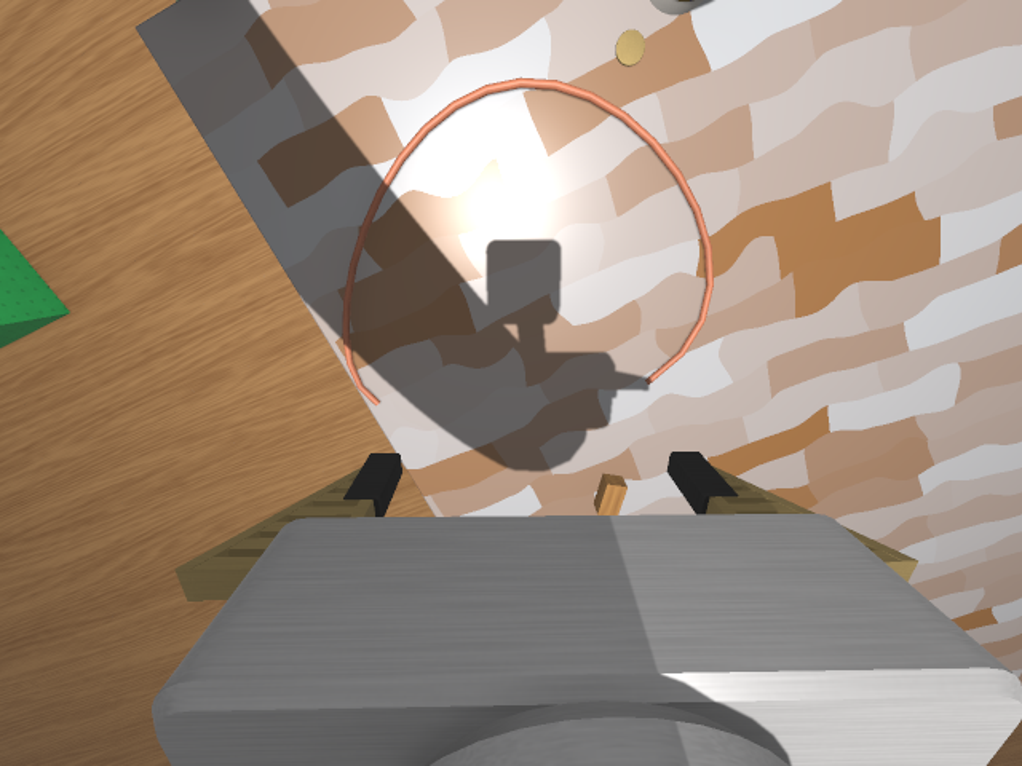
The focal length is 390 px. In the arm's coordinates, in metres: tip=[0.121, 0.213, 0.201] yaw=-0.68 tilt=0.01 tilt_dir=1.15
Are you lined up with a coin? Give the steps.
Coin: at (629, 48)
Spot straight below the gripper: (516, 323)
Error right in the picture ≈ 0.070 m
Error up in the picture ≈ 0.179 m
Picture right, in the arm's axes = (cos(yaw), sin(yaw)) = (cos(-0.68), sin(-0.68)) = (0.778, -0.629)
Picture up, in the arm's axes = (-sin(yaw), cos(yaw)) = (0.629, 0.778)
Move = error right × picture right + error up × picture up = 0.070 × (0.778, -0.629) + 0.179 × (0.629, 0.778) = (0.167, 0.095) m
Goal = tip + move = (0.121, 0.213) + (0.167, 0.095) = (0.288, 0.308) m
Length of the move = √(0.167² + 0.095²) = 0.192 m
Lined up (within 0.02 m)? 0.192 ≥ 0.02, so no
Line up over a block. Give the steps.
Block: at (610, 495)
Spot straight below the gripper: (516, 323)
Error right in the picture ≈ 0.087 m
Error up in the picture ≈ -0.154 m
Picture right, in the arm's axes = (cos(yaw), sin(yaw)) = (cos(-0.68), sin(-0.68)) = (0.778, -0.629)
Picture up, in the arm's axes = (-sin(yaw), cos(yaw)) = (0.629, 0.778)
Move = error right × picture right + error up × picture up = 0.087 × (0.778, -0.629) + (-0.154) × (0.629, 0.778) = (-0.029, -0.175) m
Goal = tip + move = (0.121, 0.213) + (-0.029, -0.175) = (0.092, 0.038) m
Length of the move = √((-0.029)² + (-0.175)²) = 0.177 m
Already lined up (within 0.02 m)? 0.177 ≥ 0.02, so no
